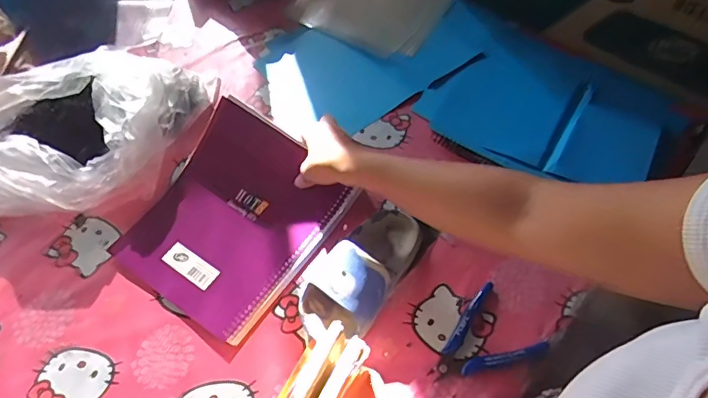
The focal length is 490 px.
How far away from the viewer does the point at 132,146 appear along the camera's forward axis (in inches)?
24.64

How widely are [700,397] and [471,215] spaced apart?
0.246m

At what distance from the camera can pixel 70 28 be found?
94.6cm

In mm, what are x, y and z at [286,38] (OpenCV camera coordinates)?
(-112, -264, 813)

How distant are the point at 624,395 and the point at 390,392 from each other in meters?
0.294

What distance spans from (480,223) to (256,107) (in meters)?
0.425

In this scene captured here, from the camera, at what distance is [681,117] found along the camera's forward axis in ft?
2.187

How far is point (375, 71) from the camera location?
0.779 metres

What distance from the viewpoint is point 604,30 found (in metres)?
0.692

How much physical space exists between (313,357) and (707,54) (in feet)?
1.993

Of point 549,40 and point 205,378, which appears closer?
point 205,378

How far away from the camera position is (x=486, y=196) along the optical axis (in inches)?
17.06

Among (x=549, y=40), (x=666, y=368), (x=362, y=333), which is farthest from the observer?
(x=549, y=40)

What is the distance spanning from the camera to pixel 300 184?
622 millimetres

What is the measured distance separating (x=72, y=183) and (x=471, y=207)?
475 millimetres

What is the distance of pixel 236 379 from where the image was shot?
0.518 meters

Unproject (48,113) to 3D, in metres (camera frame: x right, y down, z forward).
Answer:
(-0.418, -0.118, 0.675)

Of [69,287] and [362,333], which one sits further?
[69,287]

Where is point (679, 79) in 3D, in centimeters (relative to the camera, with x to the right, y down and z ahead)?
(43.8, -16.1, 66.3)

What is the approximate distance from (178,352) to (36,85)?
0.408 meters

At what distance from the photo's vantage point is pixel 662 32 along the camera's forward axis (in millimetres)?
639

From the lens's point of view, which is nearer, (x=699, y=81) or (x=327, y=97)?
(x=699, y=81)

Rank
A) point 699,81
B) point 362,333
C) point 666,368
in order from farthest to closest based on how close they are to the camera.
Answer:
point 699,81
point 362,333
point 666,368
